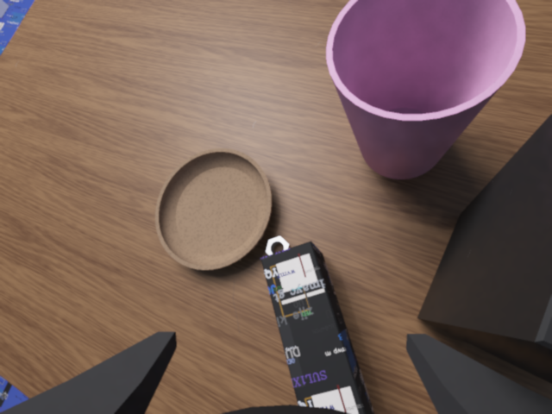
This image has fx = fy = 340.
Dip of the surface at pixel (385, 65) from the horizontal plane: 83 deg
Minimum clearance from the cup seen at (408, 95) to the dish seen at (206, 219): 73 millimeters
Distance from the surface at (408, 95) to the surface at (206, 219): 185 millimeters
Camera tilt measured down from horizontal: 67 deg
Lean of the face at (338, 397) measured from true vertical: 90 deg
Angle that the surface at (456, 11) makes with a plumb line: 7 deg
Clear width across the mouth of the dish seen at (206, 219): 95 millimeters
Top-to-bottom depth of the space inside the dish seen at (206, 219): 12 millimeters
